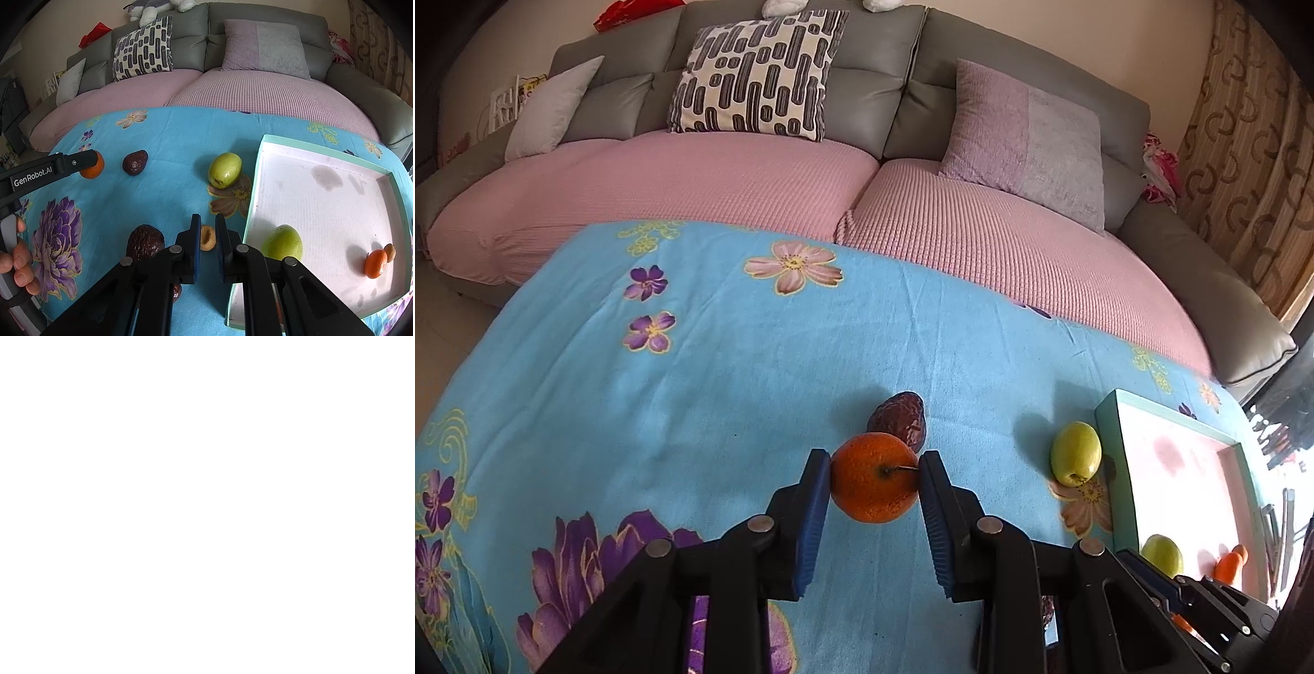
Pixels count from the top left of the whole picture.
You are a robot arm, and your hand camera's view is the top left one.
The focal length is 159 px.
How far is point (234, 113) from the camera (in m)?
0.31
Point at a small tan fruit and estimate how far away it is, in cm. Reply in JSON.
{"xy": [207, 237], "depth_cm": 13.1}
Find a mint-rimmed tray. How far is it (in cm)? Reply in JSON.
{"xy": [254, 186], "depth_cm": 16.0}
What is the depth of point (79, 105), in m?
0.59
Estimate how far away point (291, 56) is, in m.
0.45
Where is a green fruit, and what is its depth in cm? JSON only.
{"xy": [225, 170], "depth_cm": 18.0}
